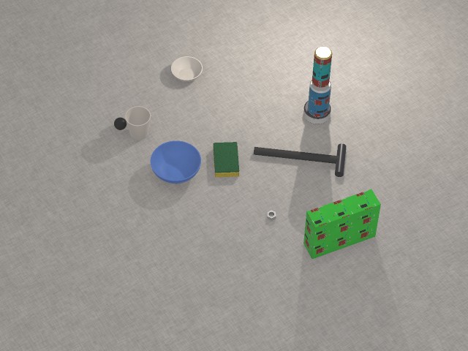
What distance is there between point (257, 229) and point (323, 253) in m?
0.211

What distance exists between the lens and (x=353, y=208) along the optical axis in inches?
143.15

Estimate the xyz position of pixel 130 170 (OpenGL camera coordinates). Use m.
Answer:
(-0.316, 0.015, -3.917)

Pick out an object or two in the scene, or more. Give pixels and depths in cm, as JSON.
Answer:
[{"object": "can", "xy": [319, 99], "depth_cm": 393.5}]

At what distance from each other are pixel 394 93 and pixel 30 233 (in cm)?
124.1

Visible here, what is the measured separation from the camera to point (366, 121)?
4041mm

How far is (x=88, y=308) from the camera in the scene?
362.1cm

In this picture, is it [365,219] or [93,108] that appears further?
[93,108]

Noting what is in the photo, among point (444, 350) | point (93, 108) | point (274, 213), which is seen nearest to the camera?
point (444, 350)

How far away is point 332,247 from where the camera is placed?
146.58 inches

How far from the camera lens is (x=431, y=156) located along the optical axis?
3.959m

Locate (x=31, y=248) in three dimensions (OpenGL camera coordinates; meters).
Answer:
(-0.592, -0.214, -3.741)

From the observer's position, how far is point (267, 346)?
11.661 feet

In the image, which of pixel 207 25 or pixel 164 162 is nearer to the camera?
pixel 164 162

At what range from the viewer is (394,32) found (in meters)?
4.273

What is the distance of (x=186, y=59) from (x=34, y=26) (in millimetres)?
535

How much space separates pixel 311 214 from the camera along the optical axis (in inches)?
142.62

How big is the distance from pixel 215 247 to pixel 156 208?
225mm
